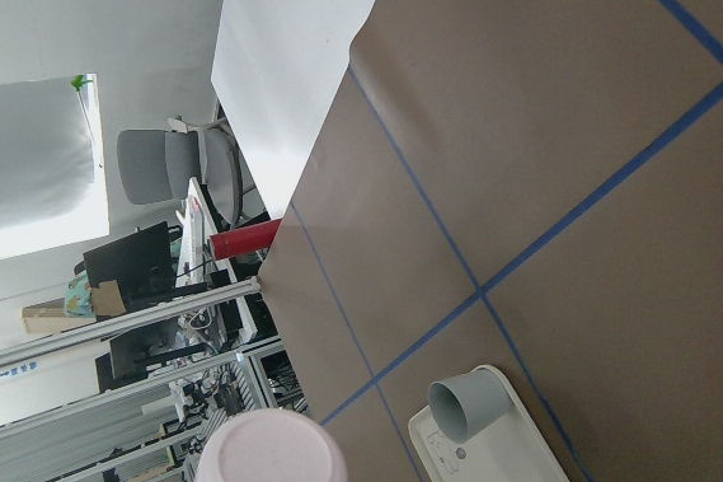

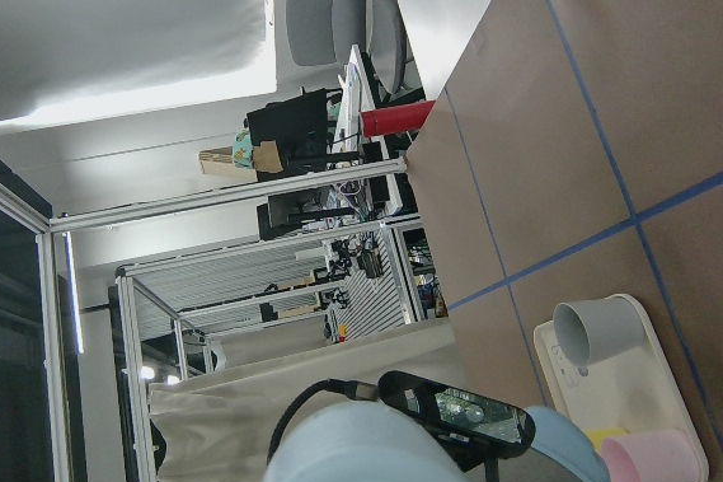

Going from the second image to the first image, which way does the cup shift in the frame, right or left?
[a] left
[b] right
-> [a]
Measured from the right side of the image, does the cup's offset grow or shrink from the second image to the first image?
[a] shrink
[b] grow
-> [b]
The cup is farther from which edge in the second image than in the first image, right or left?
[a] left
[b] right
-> [a]
